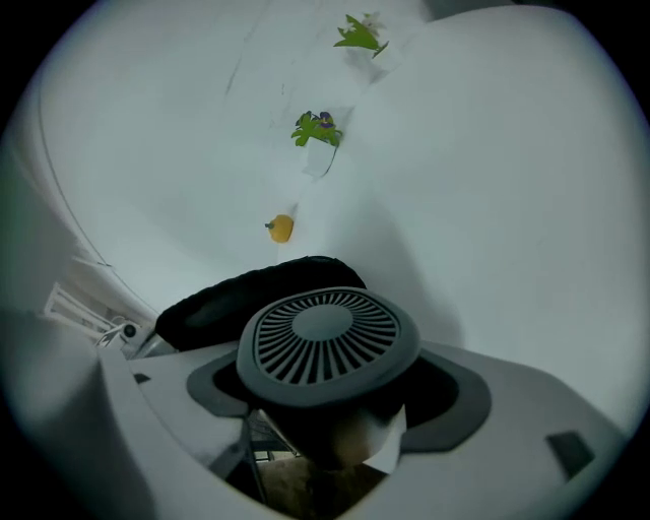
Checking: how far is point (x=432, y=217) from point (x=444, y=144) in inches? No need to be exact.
3 inches
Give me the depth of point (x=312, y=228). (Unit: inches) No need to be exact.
13 inches
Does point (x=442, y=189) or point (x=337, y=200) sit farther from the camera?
point (x=337, y=200)
